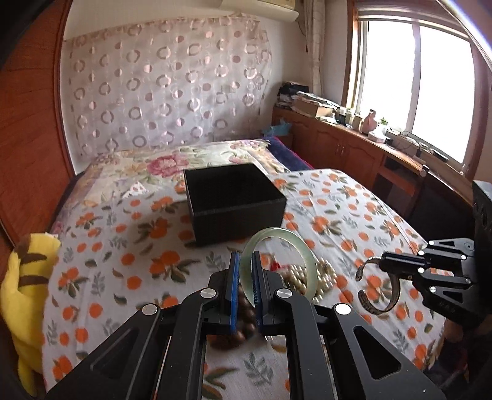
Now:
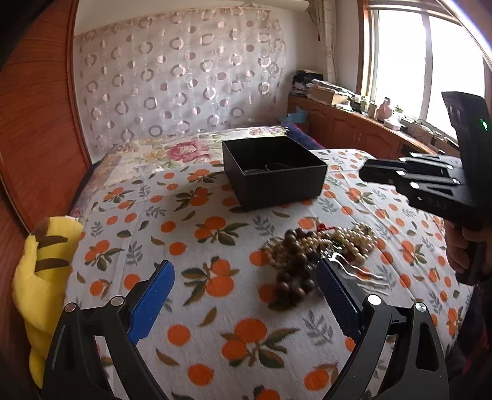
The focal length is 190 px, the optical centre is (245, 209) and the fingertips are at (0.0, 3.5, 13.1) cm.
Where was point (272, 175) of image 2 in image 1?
[223, 214]
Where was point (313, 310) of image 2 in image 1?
[254, 353]
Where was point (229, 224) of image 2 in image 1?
[182, 260]
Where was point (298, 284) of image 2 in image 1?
[239, 328]
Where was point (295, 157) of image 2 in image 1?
[256, 188]
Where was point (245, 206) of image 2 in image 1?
[199, 242]
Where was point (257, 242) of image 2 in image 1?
[207, 280]
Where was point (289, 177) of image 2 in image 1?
[242, 214]
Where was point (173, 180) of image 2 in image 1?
[138, 208]
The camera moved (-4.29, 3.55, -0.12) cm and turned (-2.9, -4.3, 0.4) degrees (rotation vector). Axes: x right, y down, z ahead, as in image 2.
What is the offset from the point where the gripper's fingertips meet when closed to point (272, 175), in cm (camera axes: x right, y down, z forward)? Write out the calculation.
Same point in image 1: (223, 214)
Lens distortion: small
Corrected for the turn = (223, 214) rotated by (2.9, 4.3, -0.4) degrees = (237, 204)
Disparity in x = 237 - 272 = -35 px
Pixels from centre = 237 - 245 = -8 px
Depth = (focal length * move right - pixels from centre * move ahead) / disparity = (190 * (-4.29) - (-8) * (-0.12)) / (-35) = (-815.1 - 0.96) / (-35) = -816.06 / (-35) = 23.3 cm
Right of the camera = (x - centre x) * depth / focal length = (272 - 245) * 23.3 / 190 = 3.3 cm
Down from the camera = (y - centre y) * depth / focal length = (175 - 209) * 23.3 / 190 = -4.2 cm
Offset = (right, down, depth) - fingertips = (3.3, -4.2, 23.3) - (0.0, 3.5, 13.1) = (3.3, -7.7, 10.2) cm
Between the fingers? no
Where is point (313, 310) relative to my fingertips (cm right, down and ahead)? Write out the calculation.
Same point in image 1: (254, 353)
Lens distortion: too large to triangulate
Depth ≈ 15.1 cm
Right of the camera ≈ 6.3 cm
Down from the camera ≈ 9.5 cm
Offset = (right, down, depth) - fingertips = (6.3, 9.5, 15.1) - (0.0, 3.5, 13.1) = (6.3, 6.0, 2.0) cm
Between the fingers? no
